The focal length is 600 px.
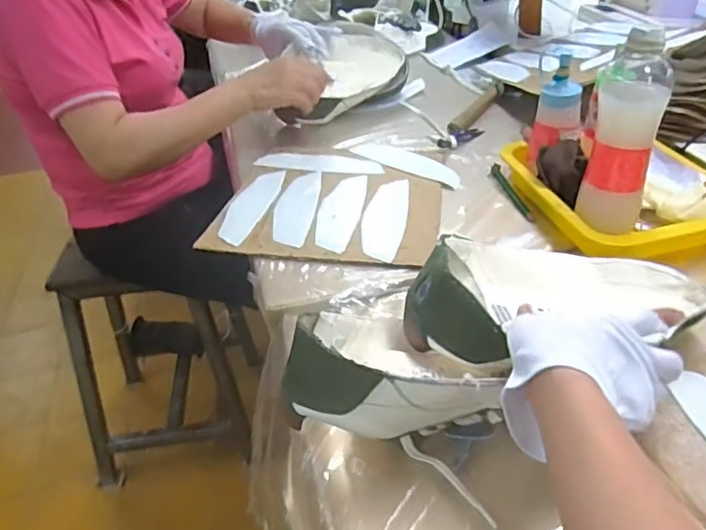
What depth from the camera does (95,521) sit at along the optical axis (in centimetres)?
123.5

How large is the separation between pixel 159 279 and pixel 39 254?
1.138 m

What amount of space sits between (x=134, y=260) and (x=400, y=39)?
653 millimetres

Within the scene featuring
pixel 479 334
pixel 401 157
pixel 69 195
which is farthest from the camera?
pixel 69 195

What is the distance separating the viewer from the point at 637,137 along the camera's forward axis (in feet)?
1.881

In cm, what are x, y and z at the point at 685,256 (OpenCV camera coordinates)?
(34.0, -0.9, 61.7)

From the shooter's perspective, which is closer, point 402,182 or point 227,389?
point 402,182

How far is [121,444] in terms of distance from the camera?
3.991 ft

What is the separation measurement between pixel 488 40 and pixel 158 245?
28.63 inches

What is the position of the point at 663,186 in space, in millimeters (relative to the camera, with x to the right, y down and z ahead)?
(346, -87, 671)

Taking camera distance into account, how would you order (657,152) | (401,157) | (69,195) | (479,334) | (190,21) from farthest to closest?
1. (190,21)
2. (69,195)
3. (401,157)
4. (657,152)
5. (479,334)

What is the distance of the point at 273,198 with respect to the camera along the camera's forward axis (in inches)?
29.51

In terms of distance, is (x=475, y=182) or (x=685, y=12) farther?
(x=685, y=12)

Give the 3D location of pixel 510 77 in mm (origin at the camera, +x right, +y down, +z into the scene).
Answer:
(246, -294, 946)

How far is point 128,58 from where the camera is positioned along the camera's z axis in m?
0.828

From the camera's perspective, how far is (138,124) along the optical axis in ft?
2.523

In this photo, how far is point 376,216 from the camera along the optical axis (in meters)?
0.708

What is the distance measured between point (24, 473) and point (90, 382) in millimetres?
352

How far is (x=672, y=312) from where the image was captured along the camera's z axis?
432 millimetres

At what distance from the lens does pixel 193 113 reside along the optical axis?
0.810m

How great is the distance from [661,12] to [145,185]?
98.4 cm

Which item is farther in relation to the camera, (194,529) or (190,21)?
(194,529)

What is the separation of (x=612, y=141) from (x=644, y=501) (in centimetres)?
43.1
